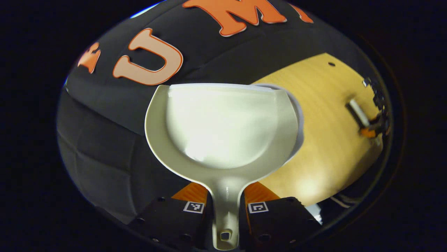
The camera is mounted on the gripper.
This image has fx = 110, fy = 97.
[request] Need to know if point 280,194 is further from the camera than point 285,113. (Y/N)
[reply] Y
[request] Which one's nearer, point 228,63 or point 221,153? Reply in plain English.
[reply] Pretty sure it's point 221,153.
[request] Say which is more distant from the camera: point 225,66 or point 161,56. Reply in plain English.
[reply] point 225,66
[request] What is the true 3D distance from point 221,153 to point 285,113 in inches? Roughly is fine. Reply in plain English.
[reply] About 5in.
